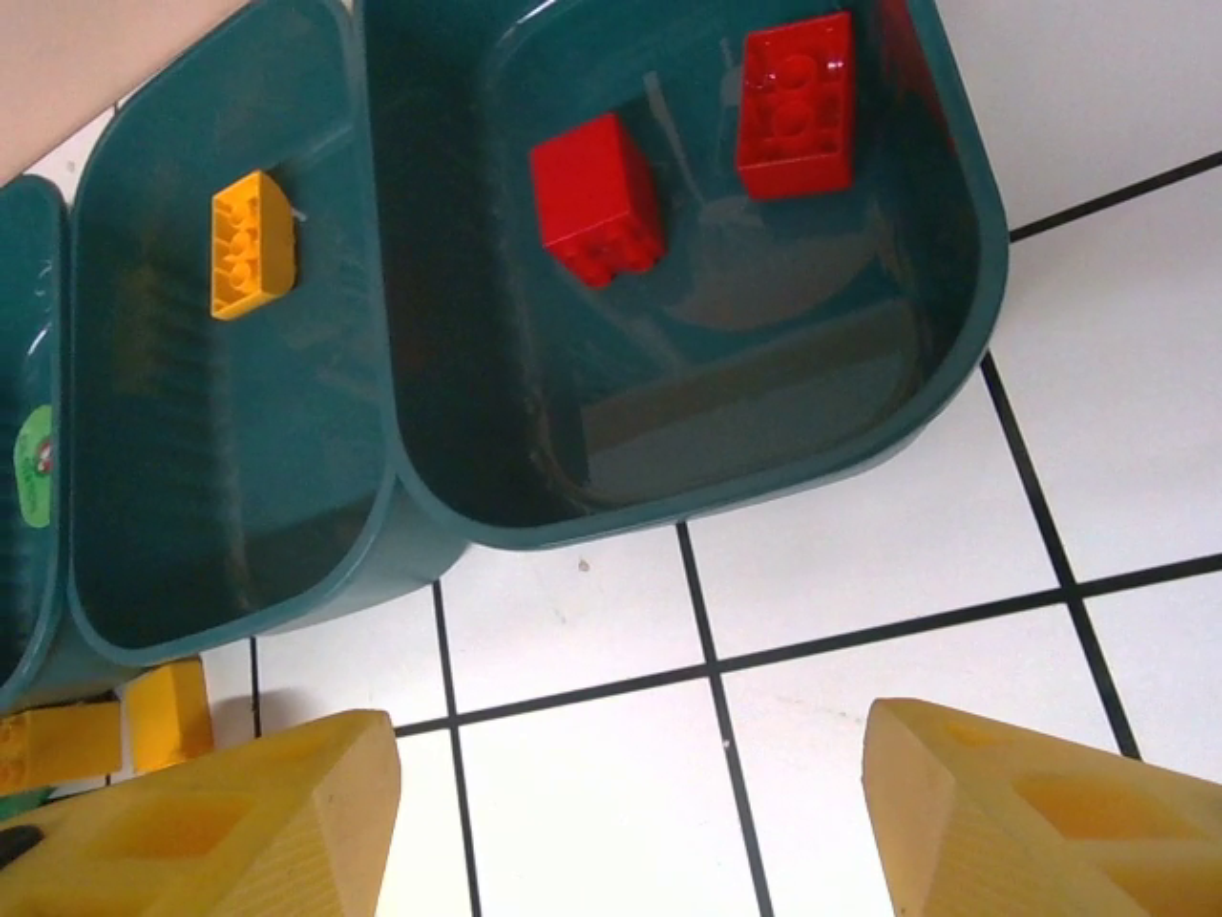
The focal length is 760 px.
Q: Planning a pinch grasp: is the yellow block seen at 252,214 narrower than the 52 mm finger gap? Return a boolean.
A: true
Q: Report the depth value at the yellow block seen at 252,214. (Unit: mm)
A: 341 mm
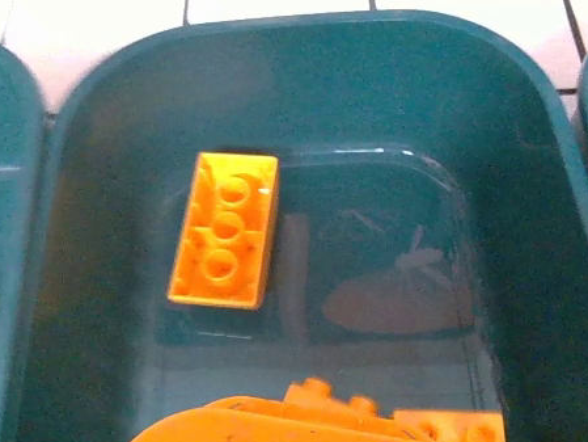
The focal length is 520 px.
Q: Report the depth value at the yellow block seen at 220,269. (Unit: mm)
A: 194 mm
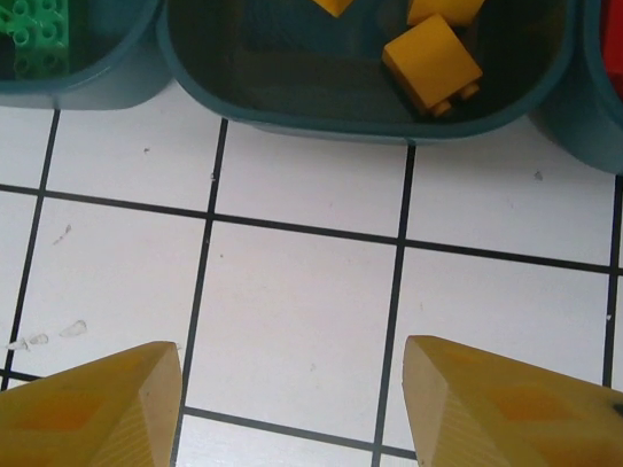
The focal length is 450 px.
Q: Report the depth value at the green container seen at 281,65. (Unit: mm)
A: 242 mm
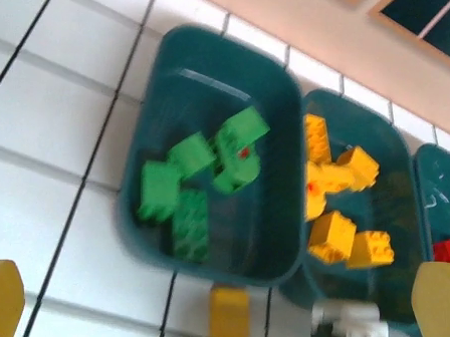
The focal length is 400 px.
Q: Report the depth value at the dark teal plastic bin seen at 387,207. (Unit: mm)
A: 471 mm
